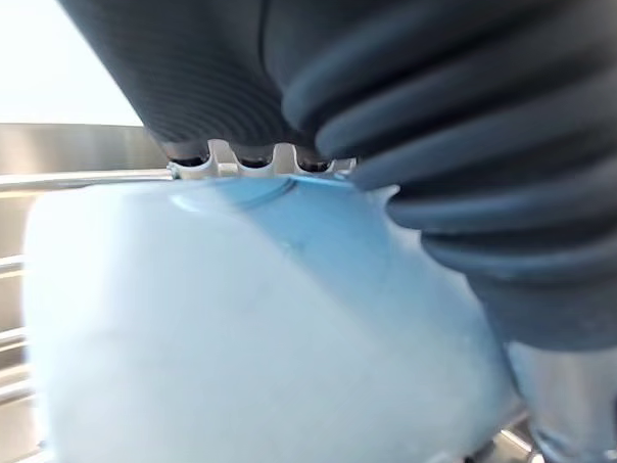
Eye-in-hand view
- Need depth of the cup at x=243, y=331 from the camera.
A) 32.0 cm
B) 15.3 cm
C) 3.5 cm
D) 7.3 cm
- D)
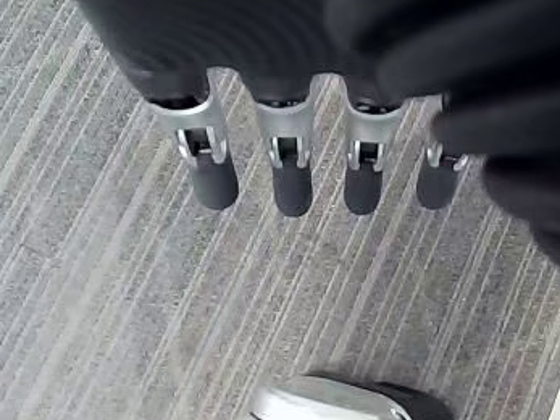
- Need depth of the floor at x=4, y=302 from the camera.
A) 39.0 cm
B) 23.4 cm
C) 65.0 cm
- C)
